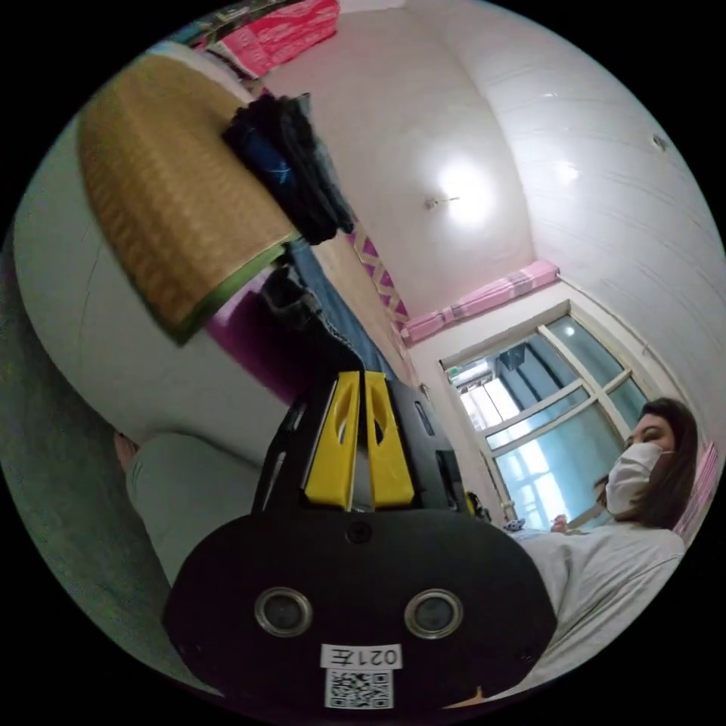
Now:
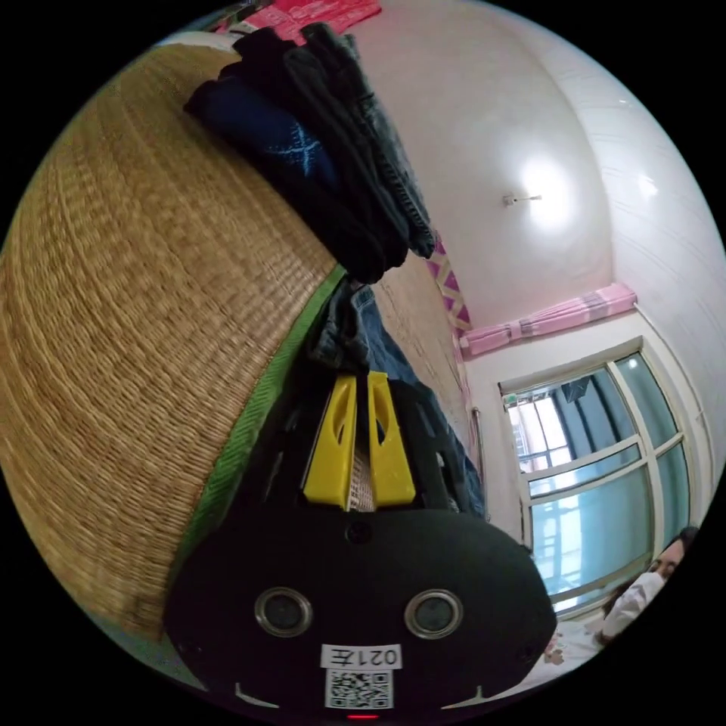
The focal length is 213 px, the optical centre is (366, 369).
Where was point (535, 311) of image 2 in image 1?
[464, 295]
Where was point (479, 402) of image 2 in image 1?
[425, 379]
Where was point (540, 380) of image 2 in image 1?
[478, 352]
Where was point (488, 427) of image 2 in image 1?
[437, 397]
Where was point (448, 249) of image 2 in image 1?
[380, 252]
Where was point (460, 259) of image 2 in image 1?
[392, 259]
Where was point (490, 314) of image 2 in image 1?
[423, 304]
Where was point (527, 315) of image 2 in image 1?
[457, 300]
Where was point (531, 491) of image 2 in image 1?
[490, 445]
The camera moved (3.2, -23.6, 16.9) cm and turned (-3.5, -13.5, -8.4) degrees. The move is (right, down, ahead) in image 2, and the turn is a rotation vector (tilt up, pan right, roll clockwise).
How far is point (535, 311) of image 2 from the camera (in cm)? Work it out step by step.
Same point in image 1: (464, 295)
Lens distortion: too large to triangulate
Depth: about 235.8 cm
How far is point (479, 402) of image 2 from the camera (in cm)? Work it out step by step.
Same point in image 1: (425, 379)
Lens distortion: too large to triangulate
Depth: about 224.1 cm
